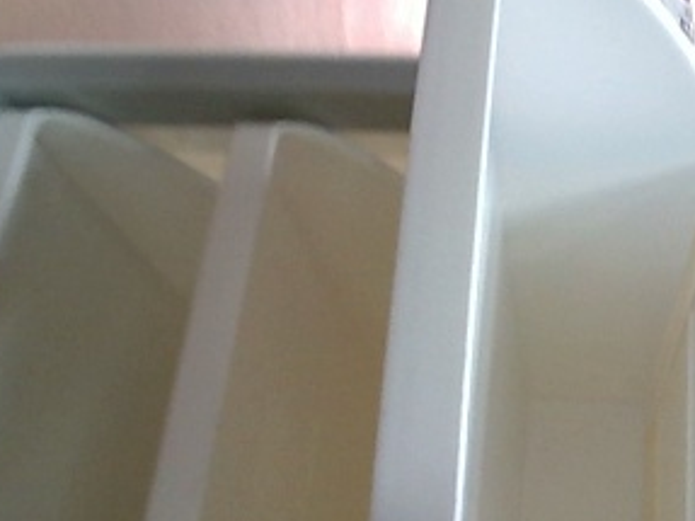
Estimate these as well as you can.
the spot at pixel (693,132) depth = 211 mm
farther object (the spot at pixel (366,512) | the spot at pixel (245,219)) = the spot at pixel (366,512)
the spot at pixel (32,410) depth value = 266 mm
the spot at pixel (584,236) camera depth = 247 mm
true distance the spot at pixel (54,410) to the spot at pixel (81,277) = 38 mm
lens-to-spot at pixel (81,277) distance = 282 mm
